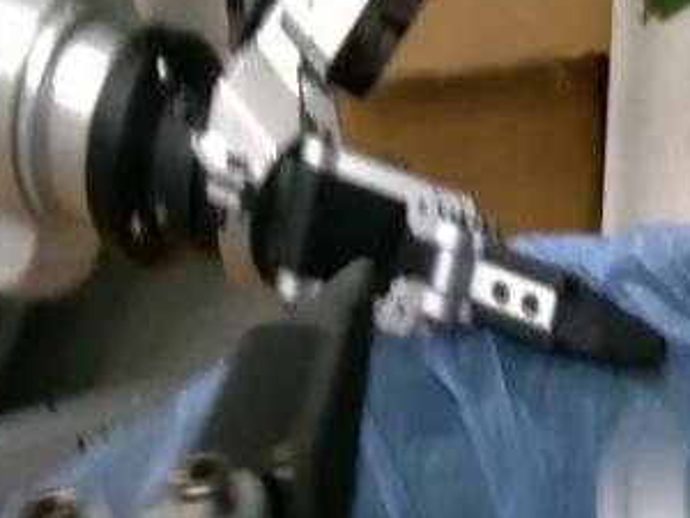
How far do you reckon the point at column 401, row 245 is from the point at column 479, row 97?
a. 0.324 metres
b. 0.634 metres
b
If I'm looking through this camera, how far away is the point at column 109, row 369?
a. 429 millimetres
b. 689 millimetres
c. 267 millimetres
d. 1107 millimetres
d
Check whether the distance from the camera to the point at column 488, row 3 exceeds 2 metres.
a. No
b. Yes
a
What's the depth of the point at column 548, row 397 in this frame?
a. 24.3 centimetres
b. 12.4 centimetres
a
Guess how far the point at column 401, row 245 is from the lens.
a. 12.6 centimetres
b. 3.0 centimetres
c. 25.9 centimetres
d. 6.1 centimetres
c
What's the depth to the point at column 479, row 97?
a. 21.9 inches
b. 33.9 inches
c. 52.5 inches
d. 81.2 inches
b
